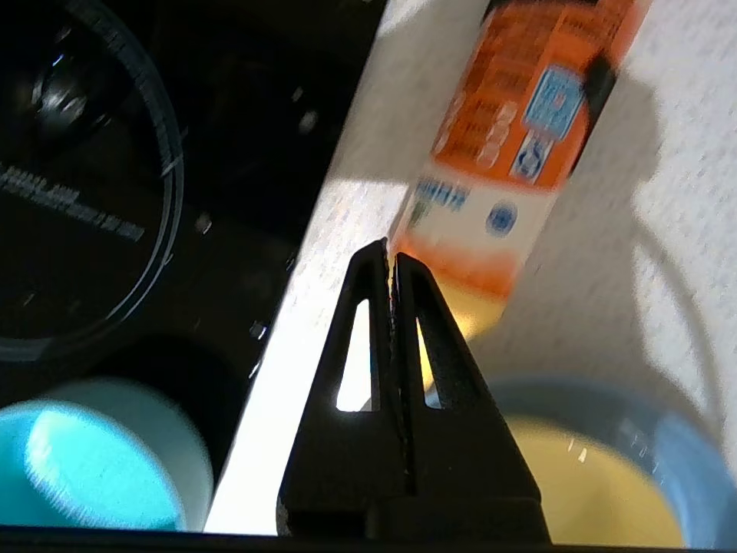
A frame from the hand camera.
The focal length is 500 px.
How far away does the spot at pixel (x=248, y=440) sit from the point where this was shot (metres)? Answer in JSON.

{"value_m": 0.258}

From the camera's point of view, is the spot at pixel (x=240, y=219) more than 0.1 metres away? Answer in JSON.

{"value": true}

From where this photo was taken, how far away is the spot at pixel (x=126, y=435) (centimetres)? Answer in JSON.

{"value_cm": 19.6}

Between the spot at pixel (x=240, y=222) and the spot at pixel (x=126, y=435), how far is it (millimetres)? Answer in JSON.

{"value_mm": 105}

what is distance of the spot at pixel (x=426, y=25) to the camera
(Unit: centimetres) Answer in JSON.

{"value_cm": 21.3}

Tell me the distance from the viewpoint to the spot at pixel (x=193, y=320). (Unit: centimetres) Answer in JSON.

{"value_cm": 24.6}

